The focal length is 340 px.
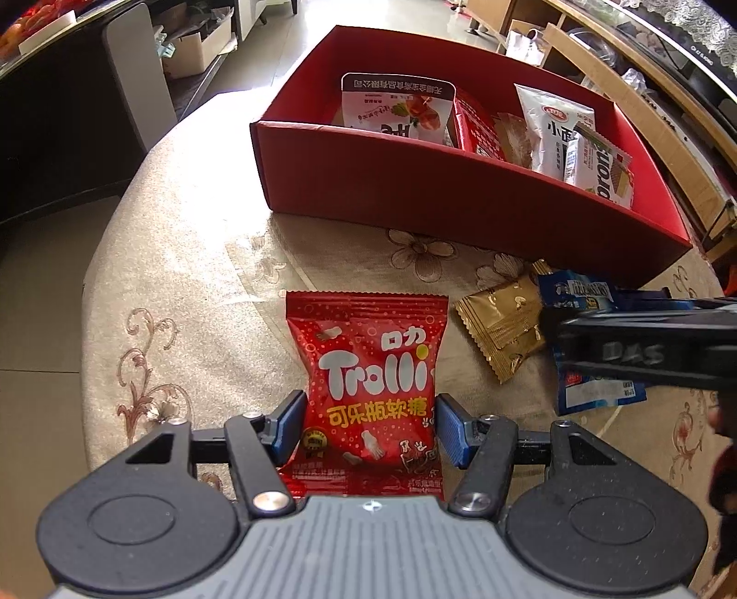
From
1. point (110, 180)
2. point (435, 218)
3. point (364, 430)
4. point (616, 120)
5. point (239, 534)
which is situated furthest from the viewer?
point (110, 180)

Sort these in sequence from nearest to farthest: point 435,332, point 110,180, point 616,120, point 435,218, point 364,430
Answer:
1. point 364,430
2. point 435,332
3. point 435,218
4. point 616,120
5. point 110,180

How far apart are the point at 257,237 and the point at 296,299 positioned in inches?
2.79

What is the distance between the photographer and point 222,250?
188 millimetres

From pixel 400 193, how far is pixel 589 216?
0.107 meters

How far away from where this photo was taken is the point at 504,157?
0.760ft

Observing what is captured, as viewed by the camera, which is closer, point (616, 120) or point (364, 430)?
point (364, 430)

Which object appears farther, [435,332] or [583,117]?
[583,117]

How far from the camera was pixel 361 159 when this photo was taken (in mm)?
155

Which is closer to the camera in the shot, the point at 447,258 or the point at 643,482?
the point at 643,482

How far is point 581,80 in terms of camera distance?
2.007 ft

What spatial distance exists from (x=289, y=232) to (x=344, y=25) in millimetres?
203

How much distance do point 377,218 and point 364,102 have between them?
0.070 m

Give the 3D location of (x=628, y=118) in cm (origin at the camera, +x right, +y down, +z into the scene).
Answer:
(47.7, -37.3, 41.7)

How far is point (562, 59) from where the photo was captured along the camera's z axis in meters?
0.611

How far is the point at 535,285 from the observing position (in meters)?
0.189

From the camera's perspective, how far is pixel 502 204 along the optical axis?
16.6cm

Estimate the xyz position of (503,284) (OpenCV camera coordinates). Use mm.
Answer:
(75, -20, 186)

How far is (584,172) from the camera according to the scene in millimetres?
175

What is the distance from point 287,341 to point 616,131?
330 millimetres

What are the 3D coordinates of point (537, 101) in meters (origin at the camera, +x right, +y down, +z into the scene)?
(0.120, -0.158, 0.190)

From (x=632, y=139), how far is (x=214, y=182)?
34.1 cm

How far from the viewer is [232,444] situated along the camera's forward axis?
0.268 ft
